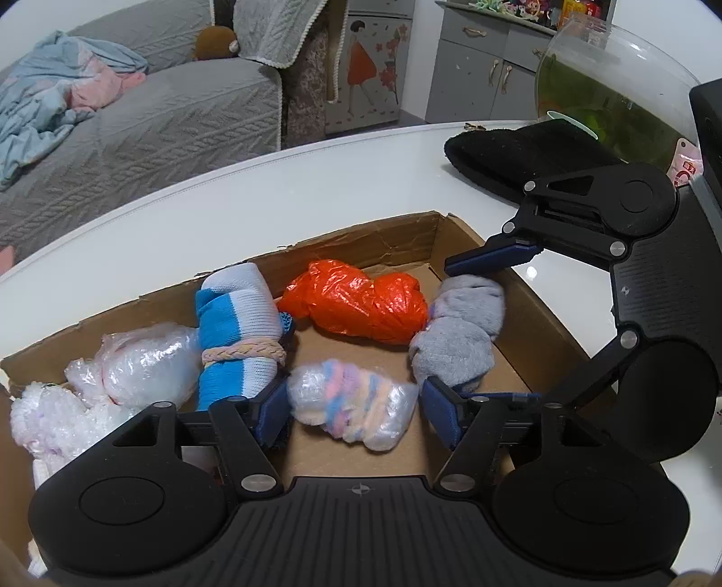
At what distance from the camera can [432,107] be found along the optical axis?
132.7cm

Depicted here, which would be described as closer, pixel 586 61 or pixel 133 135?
pixel 586 61

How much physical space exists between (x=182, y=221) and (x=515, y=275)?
10.50 inches

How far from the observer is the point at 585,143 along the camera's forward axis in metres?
0.282

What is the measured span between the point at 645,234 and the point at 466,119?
139.7 centimetres

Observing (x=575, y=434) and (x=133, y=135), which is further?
(x=133, y=135)

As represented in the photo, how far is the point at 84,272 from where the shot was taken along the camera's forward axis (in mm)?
221

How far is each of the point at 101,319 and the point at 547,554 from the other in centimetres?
20.0

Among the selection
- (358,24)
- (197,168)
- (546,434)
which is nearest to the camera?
(546,434)

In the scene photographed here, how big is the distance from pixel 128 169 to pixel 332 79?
0.731m

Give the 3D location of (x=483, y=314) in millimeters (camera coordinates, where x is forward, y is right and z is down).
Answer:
(164, 63, 5)

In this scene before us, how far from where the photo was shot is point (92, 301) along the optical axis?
205 mm

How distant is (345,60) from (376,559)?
58.71 inches

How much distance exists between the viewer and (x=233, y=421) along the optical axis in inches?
3.67

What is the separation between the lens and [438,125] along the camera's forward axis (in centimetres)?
43.7

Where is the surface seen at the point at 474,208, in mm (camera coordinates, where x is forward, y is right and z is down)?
(309, 114, -95)

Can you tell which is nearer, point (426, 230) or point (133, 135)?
point (426, 230)

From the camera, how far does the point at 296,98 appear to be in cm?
94.9

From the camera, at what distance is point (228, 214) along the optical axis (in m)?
0.273

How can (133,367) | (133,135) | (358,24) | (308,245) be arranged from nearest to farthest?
(133,367) → (308,245) → (133,135) → (358,24)

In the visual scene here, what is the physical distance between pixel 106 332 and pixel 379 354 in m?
0.157

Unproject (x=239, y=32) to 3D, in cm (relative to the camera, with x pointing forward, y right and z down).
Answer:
(88.5, -44.0, -100.7)

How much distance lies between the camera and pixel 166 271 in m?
0.230
